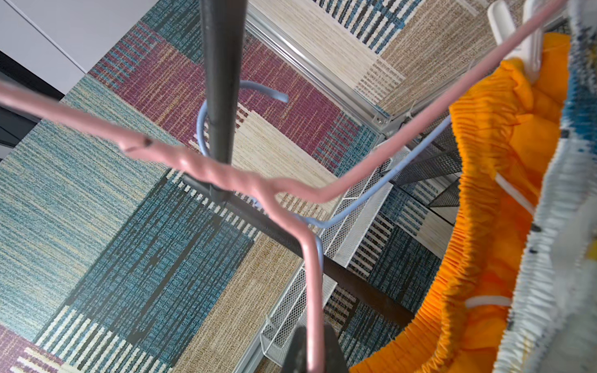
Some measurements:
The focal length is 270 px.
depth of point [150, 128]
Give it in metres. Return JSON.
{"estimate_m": 0.554}
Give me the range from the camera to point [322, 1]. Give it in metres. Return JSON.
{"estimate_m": 0.456}
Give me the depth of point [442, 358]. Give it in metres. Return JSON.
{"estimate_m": 0.149}
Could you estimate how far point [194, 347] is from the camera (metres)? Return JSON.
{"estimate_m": 0.529}
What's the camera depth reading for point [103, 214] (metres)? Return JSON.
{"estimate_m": 0.522}
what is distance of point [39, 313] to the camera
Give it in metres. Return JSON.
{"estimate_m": 0.487}
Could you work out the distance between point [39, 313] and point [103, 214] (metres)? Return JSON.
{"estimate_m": 0.174}
